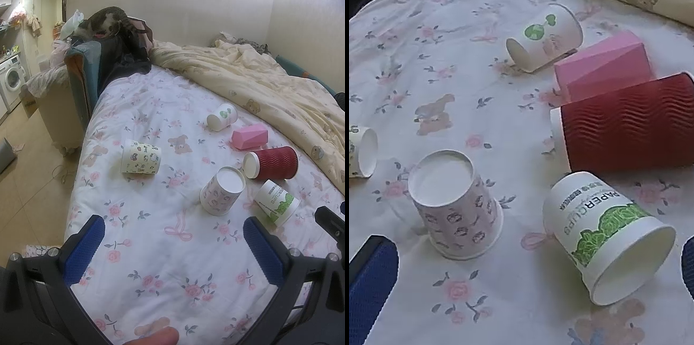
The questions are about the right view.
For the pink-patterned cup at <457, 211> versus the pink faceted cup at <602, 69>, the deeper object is the pink faceted cup.
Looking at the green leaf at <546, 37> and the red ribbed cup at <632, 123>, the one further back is the green leaf.
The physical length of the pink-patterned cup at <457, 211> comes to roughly 3.6 inches.
